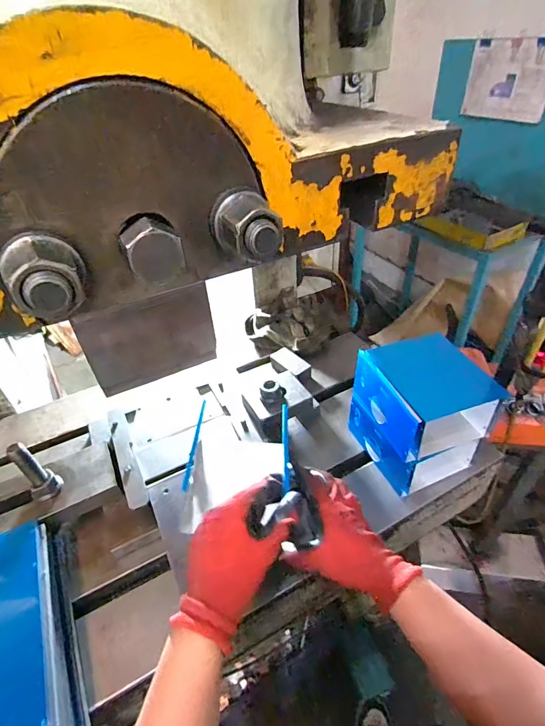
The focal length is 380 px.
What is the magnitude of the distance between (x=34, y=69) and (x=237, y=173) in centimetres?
10.0

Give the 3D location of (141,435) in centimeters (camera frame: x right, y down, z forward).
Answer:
(-20.6, 11.3, 59.9)

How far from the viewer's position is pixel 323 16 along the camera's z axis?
402mm

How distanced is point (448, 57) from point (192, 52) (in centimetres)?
169.5

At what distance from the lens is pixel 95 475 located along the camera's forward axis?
21.68 inches

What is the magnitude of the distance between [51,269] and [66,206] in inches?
1.48

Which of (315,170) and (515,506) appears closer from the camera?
(315,170)

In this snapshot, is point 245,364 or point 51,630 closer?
point 51,630

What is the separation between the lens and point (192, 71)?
0.597 ft

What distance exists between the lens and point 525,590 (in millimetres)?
1236

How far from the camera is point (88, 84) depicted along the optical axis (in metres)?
0.168

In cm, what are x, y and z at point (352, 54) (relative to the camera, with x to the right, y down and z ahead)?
(9.1, -35.3, 43.7)

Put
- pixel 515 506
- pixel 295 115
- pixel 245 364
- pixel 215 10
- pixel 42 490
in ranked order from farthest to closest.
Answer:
pixel 515 506
pixel 245 364
pixel 42 490
pixel 295 115
pixel 215 10

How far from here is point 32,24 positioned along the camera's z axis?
150 millimetres

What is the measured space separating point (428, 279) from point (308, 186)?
6.897 feet

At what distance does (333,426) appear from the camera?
66.1 cm

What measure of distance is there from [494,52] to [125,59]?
1.606 metres

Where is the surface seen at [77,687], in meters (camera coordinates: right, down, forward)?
(-0.204, 0.341, 0.401)

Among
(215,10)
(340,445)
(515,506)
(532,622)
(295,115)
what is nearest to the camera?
(215,10)

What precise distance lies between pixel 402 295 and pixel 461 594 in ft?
5.387

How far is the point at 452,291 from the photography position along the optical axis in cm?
173.6

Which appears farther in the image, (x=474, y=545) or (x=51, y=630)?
(x=474, y=545)

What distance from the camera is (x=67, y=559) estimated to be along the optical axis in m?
0.500
